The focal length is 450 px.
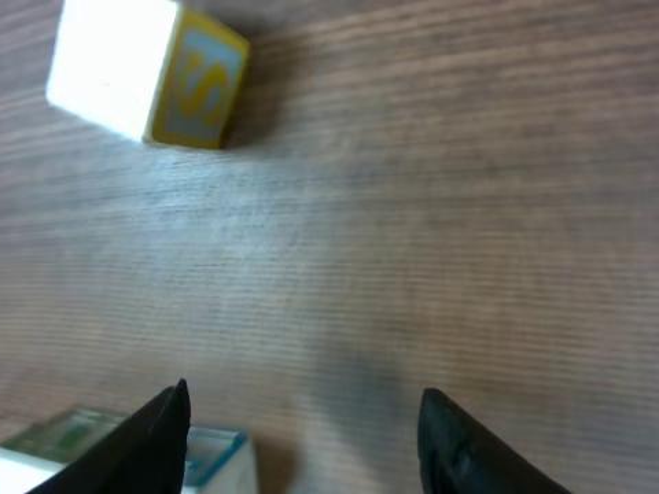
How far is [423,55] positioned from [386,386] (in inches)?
3.14

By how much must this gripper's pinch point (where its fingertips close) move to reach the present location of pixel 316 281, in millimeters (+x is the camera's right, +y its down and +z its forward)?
(2, -25, 22)

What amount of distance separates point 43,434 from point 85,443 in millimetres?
20

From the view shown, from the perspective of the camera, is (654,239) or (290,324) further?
(290,324)

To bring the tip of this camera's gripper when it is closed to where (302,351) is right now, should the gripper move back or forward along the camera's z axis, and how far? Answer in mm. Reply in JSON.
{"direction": "forward", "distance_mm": 25}

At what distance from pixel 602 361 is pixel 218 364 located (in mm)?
96

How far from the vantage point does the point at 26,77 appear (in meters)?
0.145

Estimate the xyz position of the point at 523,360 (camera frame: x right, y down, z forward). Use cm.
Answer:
(4.3, 2.5, 10.2)

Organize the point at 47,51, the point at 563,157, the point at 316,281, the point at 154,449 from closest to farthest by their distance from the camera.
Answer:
the point at 154,449 < the point at 563,157 < the point at 316,281 < the point at 47,51

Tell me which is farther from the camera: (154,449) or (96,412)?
(96,412)

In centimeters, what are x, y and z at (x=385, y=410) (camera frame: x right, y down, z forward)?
(1.4, 4.1, 11.3)

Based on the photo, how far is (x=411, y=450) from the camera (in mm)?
112

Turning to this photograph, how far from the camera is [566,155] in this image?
96 millimetres

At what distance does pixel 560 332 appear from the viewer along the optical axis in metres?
0.099

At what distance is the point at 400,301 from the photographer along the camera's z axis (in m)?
0.110

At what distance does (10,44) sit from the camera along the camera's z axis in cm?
14.6

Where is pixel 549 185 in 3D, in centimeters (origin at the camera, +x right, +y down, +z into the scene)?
(4.7, -1.3, 9.7)

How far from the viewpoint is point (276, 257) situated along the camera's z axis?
0.392 feet

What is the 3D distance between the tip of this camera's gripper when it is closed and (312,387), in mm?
25

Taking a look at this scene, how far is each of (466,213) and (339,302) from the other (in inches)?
1.49

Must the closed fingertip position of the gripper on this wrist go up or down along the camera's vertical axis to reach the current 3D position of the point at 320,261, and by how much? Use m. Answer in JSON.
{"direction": "up", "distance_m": 0.031}

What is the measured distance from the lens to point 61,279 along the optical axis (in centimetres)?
14.7

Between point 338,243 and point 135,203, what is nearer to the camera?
point 338,243

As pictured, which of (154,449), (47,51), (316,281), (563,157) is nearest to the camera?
(154,449)

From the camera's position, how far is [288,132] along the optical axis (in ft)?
0.378

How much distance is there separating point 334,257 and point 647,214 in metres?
0.067

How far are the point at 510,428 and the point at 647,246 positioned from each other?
0.049 m
